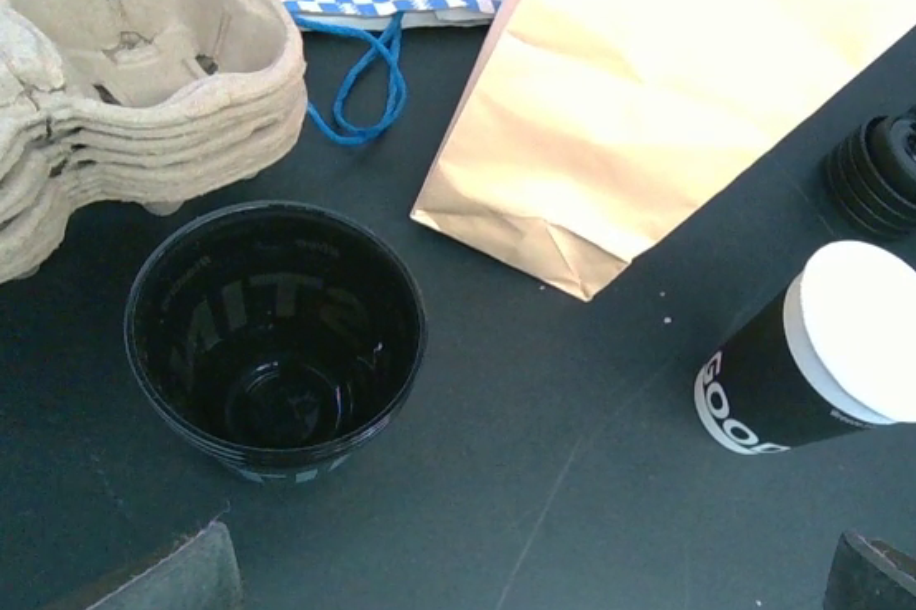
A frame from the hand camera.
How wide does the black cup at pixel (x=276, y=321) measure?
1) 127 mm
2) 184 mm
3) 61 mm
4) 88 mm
4
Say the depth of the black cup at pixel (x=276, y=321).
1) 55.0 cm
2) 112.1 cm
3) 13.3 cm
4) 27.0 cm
4
